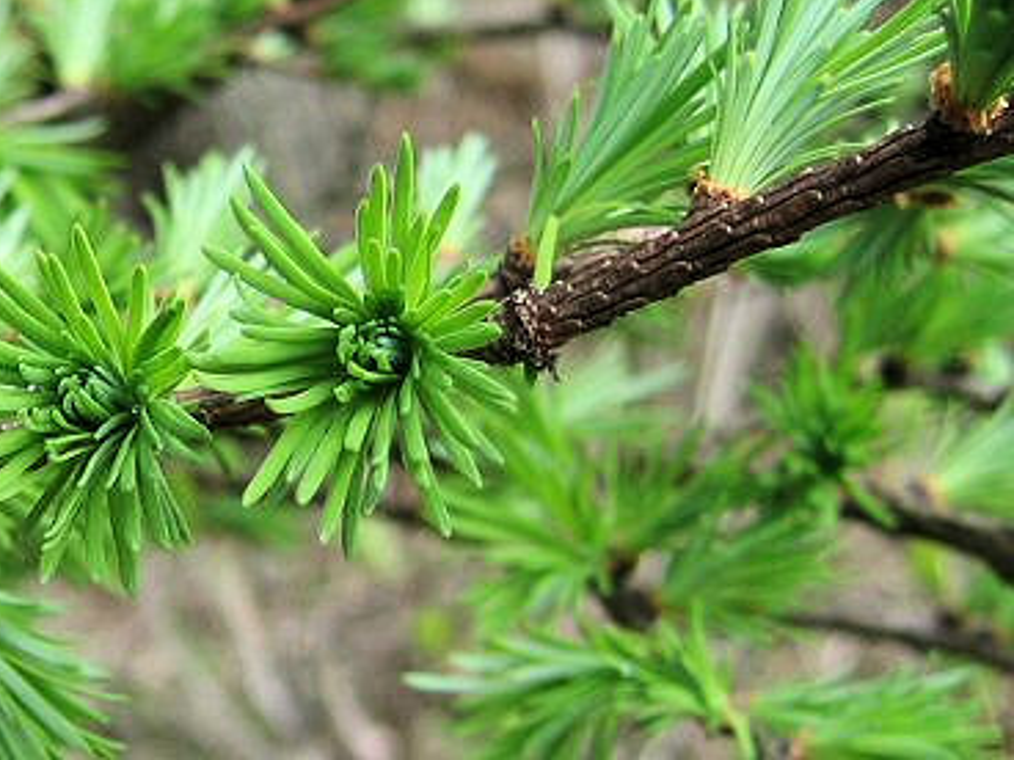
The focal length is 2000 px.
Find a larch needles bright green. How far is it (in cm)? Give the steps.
Pixel: (359, 353)
Endpoints: (351, 543), (373, 172)
Size in the image = √((373 - 351)² + (543 - 172)²) = 372 px
True size ≈ 3.8 cm
Depth = focal length × true size / size in the image = 2000 × 3.8 / 372 = 20.4 cm
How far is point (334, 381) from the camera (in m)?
0.21
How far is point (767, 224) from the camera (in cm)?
20.5
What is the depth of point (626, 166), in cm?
22.1
